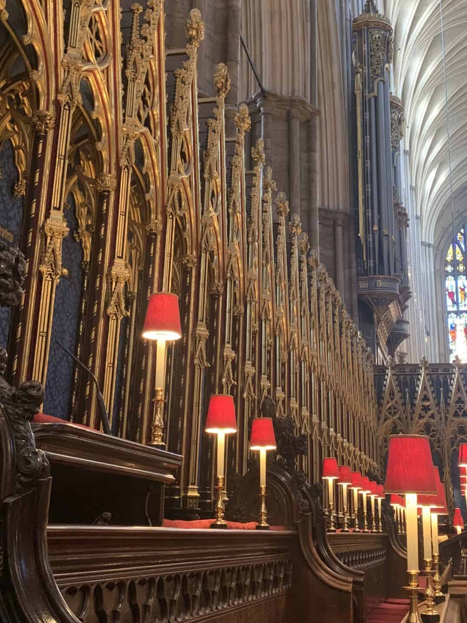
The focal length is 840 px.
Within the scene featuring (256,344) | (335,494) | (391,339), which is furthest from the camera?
(391,339)

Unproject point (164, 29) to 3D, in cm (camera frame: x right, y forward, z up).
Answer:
(-52, 626, 212)

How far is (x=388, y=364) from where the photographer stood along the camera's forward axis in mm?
20917

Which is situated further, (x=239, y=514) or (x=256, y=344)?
(x=256, y=344)

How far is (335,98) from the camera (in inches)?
720

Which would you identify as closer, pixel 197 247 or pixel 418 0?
pixel 197 247

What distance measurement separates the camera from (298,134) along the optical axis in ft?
43.9

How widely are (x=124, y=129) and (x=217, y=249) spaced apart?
1.98 metres

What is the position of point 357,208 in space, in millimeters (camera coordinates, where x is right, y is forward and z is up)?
(2685, 18174, 2235)

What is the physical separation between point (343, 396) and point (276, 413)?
5.43 m

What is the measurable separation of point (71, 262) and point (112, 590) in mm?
5675

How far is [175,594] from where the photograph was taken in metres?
2.40

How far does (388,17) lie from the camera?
28656 millimetres

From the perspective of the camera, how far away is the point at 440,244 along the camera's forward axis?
47.5 m

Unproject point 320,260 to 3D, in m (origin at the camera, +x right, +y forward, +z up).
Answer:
(1.44, 13.99, 0.85)

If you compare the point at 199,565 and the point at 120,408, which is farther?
the point at 120,408

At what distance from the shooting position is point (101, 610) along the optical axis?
189cm

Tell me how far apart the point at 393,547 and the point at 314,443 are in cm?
183

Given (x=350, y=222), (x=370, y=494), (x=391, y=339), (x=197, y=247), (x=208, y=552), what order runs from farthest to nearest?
1. (x=391, y=339)
2. (x=350, y=222)
3. (x=370, y=494)
4. (x=197, y=247)
5. (x=208, y=552)

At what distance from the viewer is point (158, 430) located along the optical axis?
407 cm

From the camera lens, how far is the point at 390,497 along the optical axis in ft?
39.4

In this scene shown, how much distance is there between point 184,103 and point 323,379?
650 centimetres

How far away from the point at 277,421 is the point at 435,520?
3.46 ft
